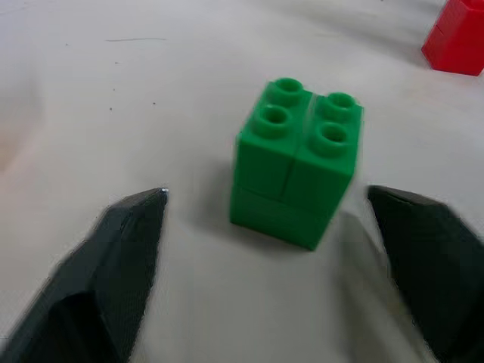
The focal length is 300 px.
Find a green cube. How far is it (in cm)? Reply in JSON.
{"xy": [299, 162], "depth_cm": 8.2}
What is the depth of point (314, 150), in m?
0.082
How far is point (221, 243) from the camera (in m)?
0.106
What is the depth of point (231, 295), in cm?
9.5
